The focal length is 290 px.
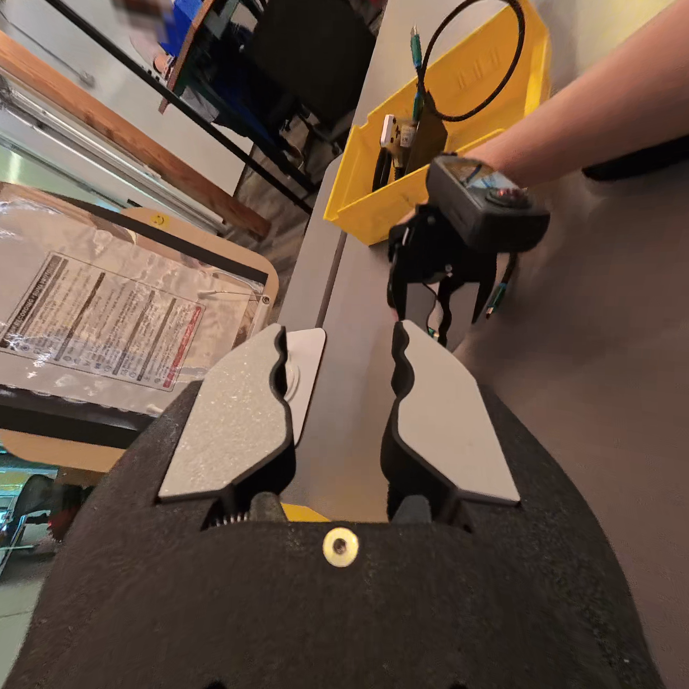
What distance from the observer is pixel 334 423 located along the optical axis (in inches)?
17.31

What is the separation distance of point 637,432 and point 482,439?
24.0 cm

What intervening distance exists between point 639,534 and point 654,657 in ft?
0.219

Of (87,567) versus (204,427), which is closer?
(87,567)

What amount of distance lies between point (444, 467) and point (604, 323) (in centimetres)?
28.5

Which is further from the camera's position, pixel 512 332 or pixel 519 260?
pixel 519 260

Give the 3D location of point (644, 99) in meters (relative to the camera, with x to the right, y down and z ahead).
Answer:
(0.224, -0.183, 0.216)

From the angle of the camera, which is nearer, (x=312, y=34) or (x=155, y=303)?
(x=155, y=303)

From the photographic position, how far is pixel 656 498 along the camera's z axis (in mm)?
201

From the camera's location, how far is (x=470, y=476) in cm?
6.5

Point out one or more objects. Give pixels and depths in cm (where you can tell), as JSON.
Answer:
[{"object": "green collar", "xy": [497, 296]}, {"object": "plastic-covered sheet", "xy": [112, 309], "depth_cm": 36.6}, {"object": "yellow bin", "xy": [357, 209], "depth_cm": 44.4}, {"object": "looped black cable", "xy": [484, 74]}]

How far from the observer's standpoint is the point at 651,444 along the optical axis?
21.2 centimetres

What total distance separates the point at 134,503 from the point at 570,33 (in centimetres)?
67.5

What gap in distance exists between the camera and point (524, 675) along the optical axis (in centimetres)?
3.8

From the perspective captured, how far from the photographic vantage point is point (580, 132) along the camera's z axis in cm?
24.1

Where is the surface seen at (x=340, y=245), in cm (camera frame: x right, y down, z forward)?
(-1.0, -21.4, 62.4)

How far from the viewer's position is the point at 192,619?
41 mm

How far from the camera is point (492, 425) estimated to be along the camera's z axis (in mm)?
78
